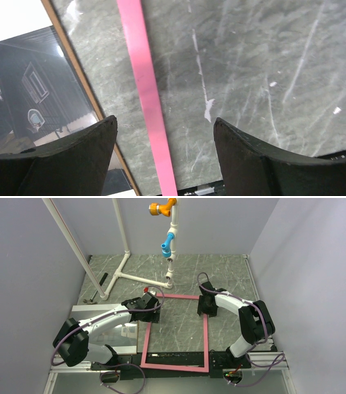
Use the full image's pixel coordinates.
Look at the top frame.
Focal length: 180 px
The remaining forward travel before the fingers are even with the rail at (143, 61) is 6.8 cm.
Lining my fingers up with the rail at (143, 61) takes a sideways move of 2.5 cm left.
